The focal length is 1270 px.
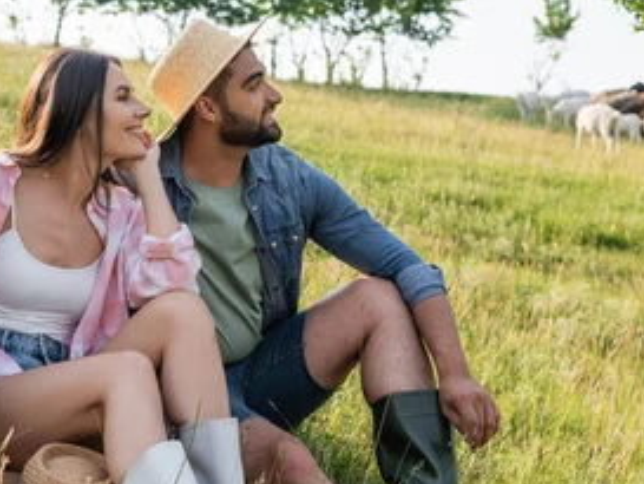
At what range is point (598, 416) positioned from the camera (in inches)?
227

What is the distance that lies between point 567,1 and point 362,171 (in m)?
34.1

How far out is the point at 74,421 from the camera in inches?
140

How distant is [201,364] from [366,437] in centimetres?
138

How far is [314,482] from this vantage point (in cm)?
380

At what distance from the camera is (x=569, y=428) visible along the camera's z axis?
18.6 ft

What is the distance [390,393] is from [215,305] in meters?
0.76

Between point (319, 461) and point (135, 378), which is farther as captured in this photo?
point (319, 461)

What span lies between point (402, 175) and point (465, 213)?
1.79 metres

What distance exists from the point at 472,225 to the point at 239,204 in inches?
319

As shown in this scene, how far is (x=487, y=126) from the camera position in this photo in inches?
933

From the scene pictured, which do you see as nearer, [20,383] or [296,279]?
[20,383]

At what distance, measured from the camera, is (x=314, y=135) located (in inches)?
679

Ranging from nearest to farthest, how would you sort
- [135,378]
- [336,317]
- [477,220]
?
[135,378] < [336,317] < [477,220]

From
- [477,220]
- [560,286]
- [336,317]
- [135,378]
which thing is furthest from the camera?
[477,220]

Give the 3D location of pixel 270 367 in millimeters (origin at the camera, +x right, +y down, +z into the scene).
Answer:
(-180, 431, 4390)

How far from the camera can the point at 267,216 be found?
14.5 feet

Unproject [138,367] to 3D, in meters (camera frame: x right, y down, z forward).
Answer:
(-0.50, 0.34, 3.44)

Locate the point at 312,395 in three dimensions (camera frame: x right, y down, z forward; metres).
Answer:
(-0.03, 0.53, 4.38)

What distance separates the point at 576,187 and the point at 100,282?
12.9 meters

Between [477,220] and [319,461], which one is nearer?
[319,461]

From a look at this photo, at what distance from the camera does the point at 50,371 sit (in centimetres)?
356

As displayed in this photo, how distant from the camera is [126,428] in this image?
3.34 m
